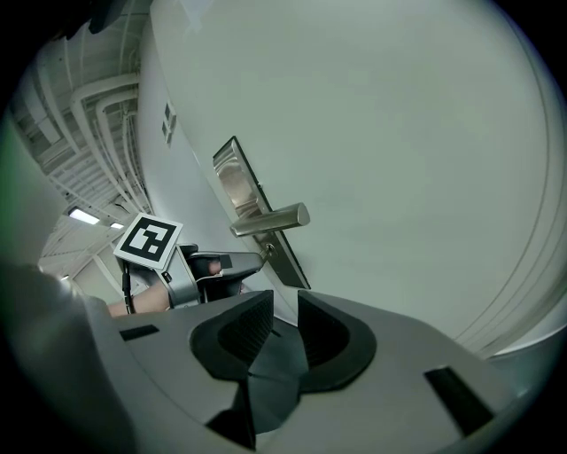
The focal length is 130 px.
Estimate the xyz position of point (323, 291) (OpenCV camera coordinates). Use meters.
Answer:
(0.085, 0.149, 0.281)

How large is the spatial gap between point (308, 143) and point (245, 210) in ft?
0.503

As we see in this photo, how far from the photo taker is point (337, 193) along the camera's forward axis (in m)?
0.156

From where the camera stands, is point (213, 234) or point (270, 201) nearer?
point (270, 201)

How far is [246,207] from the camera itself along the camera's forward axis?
0.230 m

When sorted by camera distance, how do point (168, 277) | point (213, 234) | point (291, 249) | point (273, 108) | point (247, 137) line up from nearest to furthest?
point (168, 277) < point (273, 108) < point (247, 137) < point (291, 249) < point (213, 234)

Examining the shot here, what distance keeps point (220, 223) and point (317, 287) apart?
45.4cm

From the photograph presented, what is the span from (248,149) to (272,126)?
5.2 cm

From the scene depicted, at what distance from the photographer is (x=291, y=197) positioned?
19.1cm

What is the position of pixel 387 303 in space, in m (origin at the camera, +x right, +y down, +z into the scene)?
(0.201, 0.155, 0.206)

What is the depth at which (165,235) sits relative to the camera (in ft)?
0.417

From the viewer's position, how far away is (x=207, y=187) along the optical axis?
1.400ft

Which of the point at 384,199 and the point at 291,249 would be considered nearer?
the point at 384,199

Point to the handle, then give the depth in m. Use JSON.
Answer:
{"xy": [270, 219], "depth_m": 0.142}

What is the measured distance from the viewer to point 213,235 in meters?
0.680

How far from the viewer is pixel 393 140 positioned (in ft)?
0.316

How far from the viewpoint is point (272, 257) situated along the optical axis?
0.281 metres

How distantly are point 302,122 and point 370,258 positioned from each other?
20.4 cm
